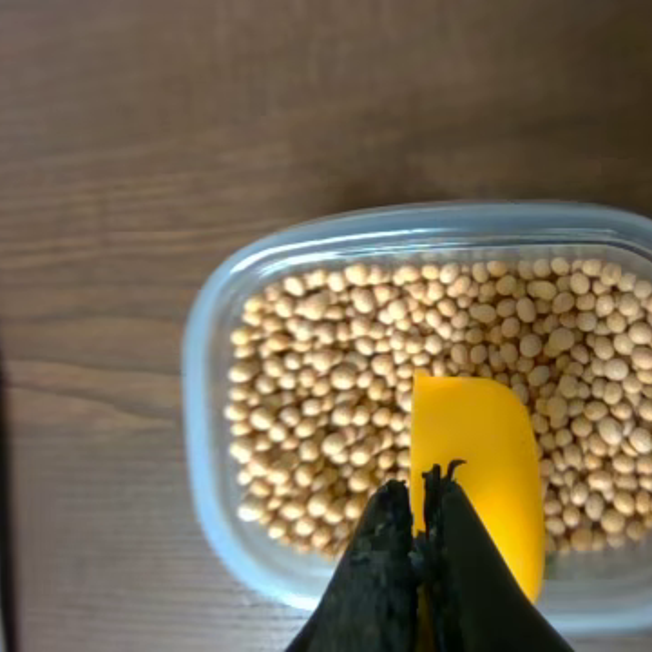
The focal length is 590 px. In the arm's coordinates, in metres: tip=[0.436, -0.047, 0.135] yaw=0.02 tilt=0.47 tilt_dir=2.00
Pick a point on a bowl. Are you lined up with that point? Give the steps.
Bowl: pixel (623, 589)
Going straight down, the gripper lands at: (470, 409)
Gap right in the image ≈ 0.048 m
Gap up in the image ≈ -0.039 m
Image right, in the arm's axes = (cos(yaw), sin(yaw)) = (cos(0.02), sin(0.02)) = (1.000, 0.020)
Image up, in the arm's axes = (-sin(yaw), cos(yaw)) = (-0.020, 1.000)
Move = gap right · image right + gap up · image up = 0.048 · (1.000, 0.020) + (-0.039) · (-0.020, 1.000) = (0.049, -0.038) m
Target = tip + move = (0.436, -0.047) + (0.049, -0.038) = (0.485, -0.085) m
Distance to move = √(0.049² + (-0.038)²) = 0.062 m
Lined up (within 0.02 m)? 0.062 ≥ 0.02, so no
